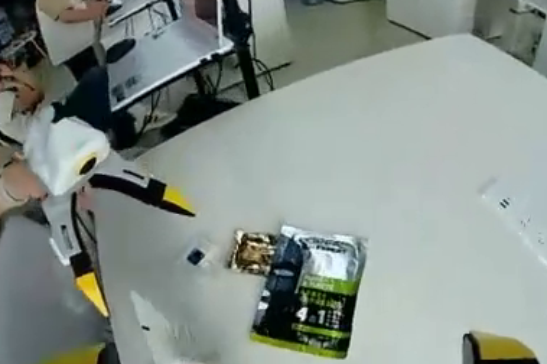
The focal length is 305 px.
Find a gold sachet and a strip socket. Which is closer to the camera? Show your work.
Gold sachet: at (251, 248), depth ~ 40.3 cm
Strip socket: at (537, 241), depth ~ 33.5 cm
Compare the depths: 33.5 < 40.3
Closer: strip socket
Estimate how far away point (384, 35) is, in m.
2.278
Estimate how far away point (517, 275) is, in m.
0.316
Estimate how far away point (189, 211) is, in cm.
34.4
